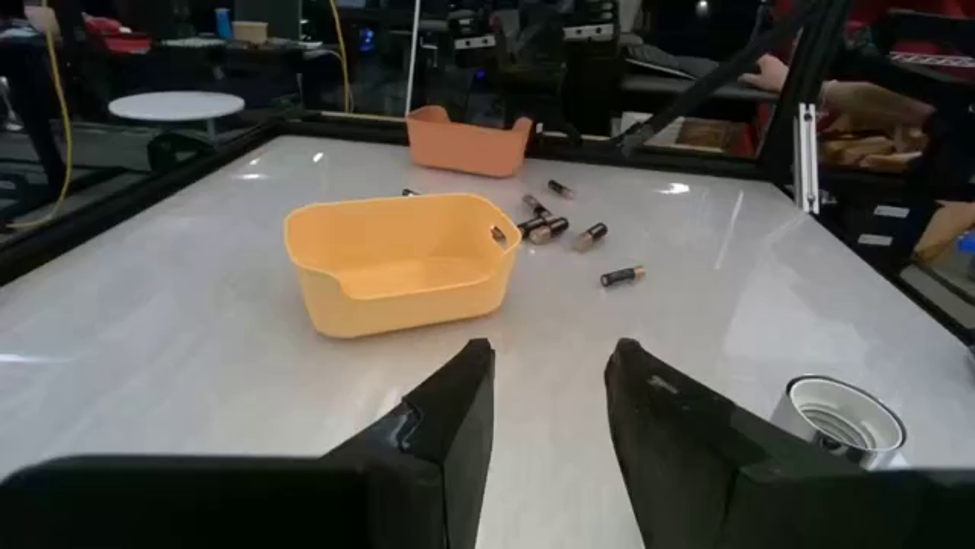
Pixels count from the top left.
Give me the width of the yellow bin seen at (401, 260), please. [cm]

14.2 cm

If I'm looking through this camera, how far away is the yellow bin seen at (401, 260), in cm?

40.5 cm

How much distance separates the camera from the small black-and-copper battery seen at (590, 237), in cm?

46.1 cm

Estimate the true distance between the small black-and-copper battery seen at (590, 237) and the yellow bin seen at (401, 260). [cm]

17.7 cm

